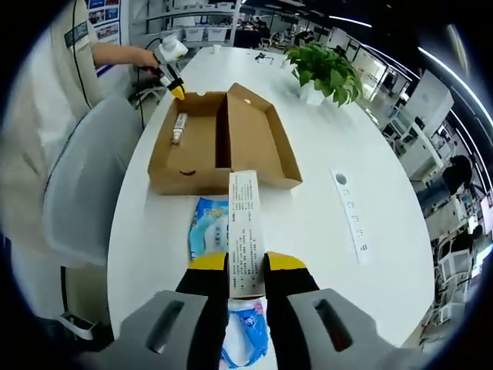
Q1. Quick check: width of the white printed label strip at (246,231)? Answer in mm. Just the number.
A1. 26

